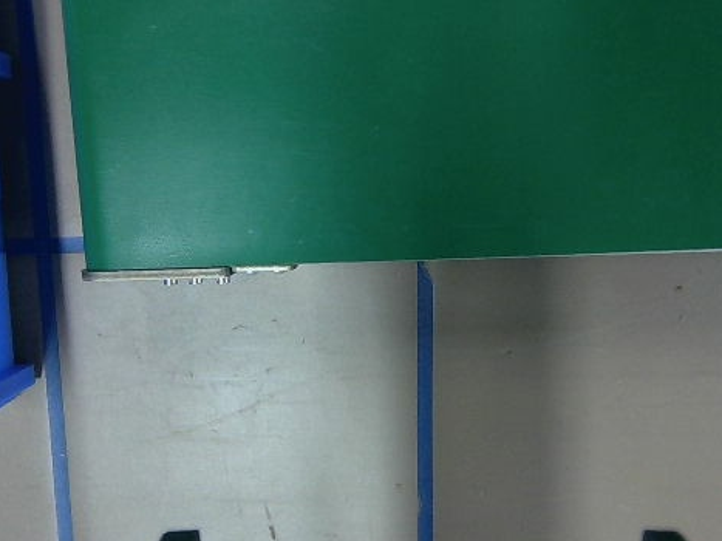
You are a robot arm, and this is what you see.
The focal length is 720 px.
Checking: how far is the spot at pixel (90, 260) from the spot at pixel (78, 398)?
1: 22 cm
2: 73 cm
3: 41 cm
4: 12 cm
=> 4
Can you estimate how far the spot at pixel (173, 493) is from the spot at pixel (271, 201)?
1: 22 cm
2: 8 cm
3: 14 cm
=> 1
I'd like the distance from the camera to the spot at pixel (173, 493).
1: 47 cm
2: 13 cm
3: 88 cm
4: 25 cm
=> 1
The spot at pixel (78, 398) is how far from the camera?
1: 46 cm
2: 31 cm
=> 1
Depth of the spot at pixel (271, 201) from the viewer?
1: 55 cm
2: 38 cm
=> 2
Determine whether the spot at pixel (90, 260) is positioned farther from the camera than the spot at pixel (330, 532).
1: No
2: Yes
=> 1
